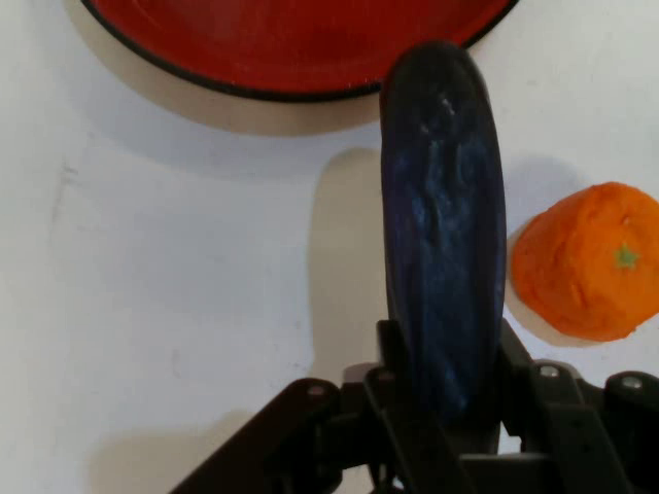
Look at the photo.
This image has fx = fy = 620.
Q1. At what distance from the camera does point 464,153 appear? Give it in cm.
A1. 15.0 cm

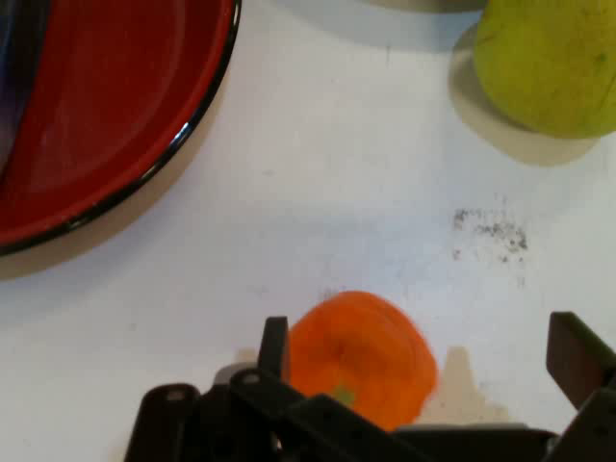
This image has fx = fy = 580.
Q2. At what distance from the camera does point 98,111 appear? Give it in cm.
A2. 27.1 cm

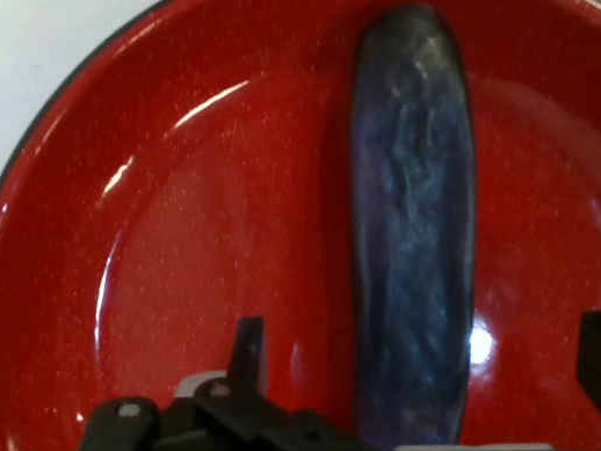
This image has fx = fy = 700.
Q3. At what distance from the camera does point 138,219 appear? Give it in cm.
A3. 24.6 cm

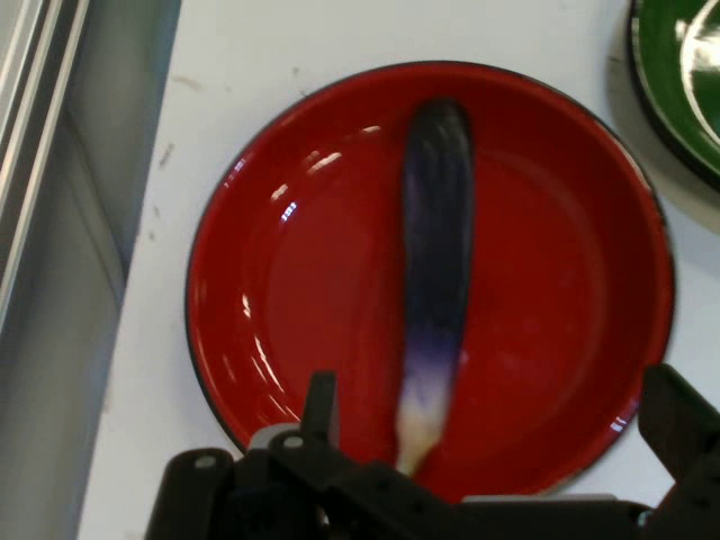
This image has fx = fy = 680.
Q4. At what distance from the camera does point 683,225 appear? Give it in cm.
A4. 35.4 cm

